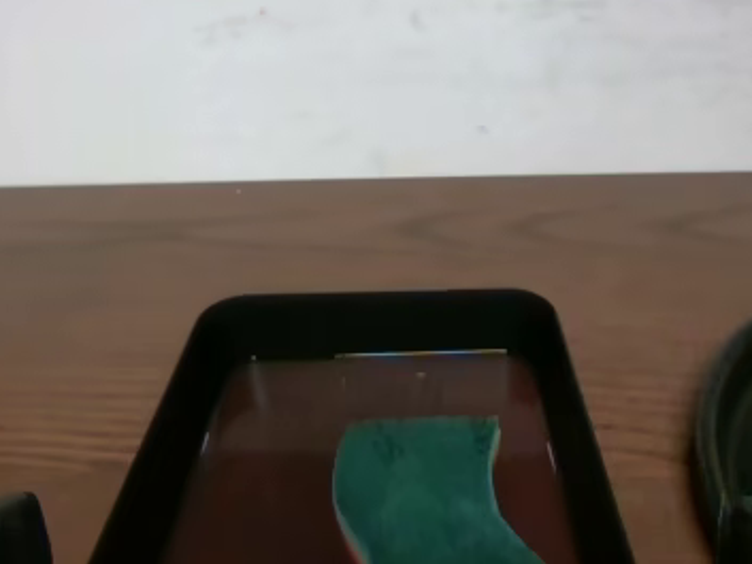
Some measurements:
planar gripper move to the sponge seen at column 442, row 533: Right 2.1 cm, then down 12.2 cm.
fingertip plane to the sponge seen at column 442, row 533: 11.9 cm.
